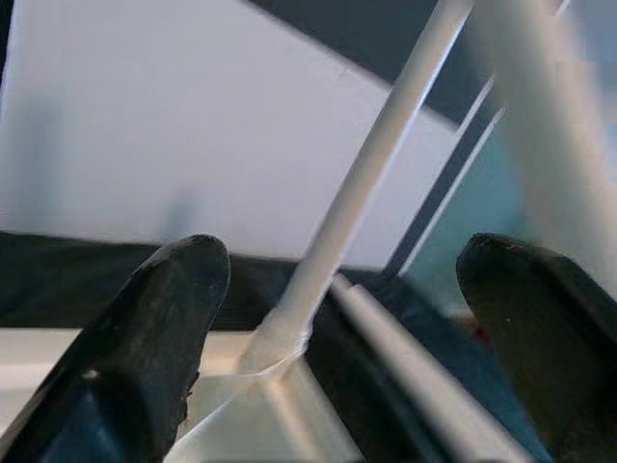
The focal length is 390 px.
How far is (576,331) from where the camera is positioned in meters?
0.065

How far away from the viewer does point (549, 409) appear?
0.071 metres

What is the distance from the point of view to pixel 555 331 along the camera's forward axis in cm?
6.9

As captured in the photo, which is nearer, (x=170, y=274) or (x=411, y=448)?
(x=170, y=274)

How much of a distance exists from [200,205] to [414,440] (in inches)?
15.27

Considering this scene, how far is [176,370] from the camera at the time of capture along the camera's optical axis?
0.232ft

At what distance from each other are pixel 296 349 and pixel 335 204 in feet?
0.448

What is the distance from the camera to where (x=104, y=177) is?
1.498 ft

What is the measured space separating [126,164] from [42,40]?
5.65 inches

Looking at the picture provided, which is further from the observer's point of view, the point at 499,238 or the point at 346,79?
the point at 346,79

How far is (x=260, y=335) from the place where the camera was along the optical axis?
37.7 cm

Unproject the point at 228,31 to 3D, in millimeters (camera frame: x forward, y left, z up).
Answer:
(460, 101, 236)

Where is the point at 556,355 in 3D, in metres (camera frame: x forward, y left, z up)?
(0.069, -0.043, -0.022)

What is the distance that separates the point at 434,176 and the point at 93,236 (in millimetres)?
681

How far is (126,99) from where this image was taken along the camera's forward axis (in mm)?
435

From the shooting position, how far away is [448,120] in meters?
0.816

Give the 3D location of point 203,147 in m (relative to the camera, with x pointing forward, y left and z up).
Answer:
(0.508, 0.142, 0.109)

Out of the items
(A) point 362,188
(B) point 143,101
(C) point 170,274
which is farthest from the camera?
(B) point 143,101

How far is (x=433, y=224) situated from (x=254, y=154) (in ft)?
1.759

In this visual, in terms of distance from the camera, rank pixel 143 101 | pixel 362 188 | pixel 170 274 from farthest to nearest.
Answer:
pixel 143 101
pixel 362 188
pixel 170 274

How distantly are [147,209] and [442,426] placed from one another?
0.431 m

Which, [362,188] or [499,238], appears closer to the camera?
[499,238]

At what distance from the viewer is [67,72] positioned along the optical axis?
0.394 metres
